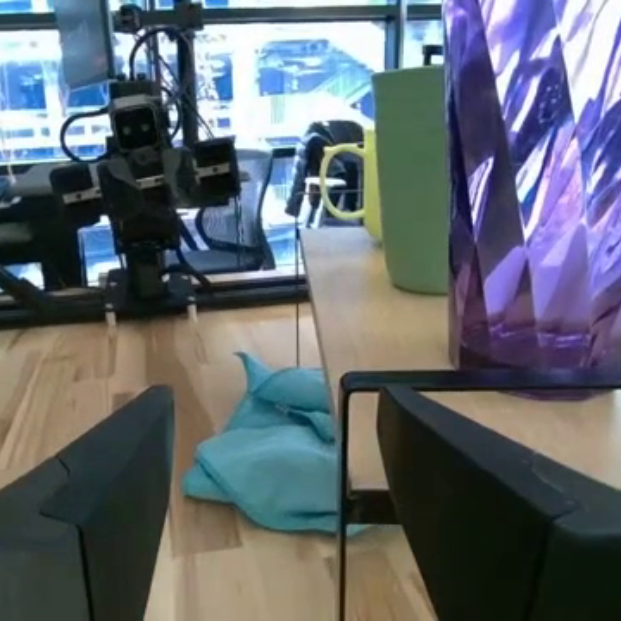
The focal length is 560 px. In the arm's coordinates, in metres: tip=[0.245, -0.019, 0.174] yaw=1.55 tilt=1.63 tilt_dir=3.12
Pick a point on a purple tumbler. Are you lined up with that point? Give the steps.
Purple tumbler: pixel (566, 173)
Going straight down, the gripper lands: below the image
Error right in the image ≈ 0.095 m
Error up in the image ≈ 0.080 m
Image right, in the arm's axes = (cos(yaw), sin(yaw)) = (cos(1.55), sin(1.55)) = (0.021, 1.000)
Image up, in the arm's axes = (-sin(yaw), cos(yaw)) = (-1.000, 0.021)
Move = error right × image right + error up × image up = 0.095 × (0.021, 1.000) + 0.080 × (-1.000, 0.021) = (-0.078, 0.097) m
Goal = tip + move = (0.245, -0.019) + (-0.078, 0.097) = (0.167, 0.078) m
Length of the move = √((-0.078)² + 0.097²) = 0.124 m
Lined up (within 0.02 m)? 0.124 ≥ 0.02, so no
